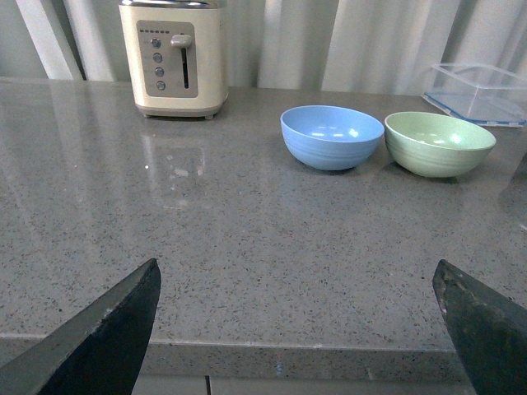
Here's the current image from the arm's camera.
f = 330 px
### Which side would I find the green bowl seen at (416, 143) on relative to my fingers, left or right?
To reach the green bowl seen at (416, 143), the hand has to go right.

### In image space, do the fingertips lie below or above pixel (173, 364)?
In the 2D image, the fingertips are above pixel (173, 364).

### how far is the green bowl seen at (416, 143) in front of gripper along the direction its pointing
Along the tool axis, the green bowl seen at (416, 143) sits beyond the tool tip by 29.6cm.

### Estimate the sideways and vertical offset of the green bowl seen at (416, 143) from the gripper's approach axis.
The sideways and vertical offset from the gripper's axis to the green bowl seen at (416, 143) is 17.4cm right and 6.5cm down.

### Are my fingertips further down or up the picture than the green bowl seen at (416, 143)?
The fingertips are further down in the picture.

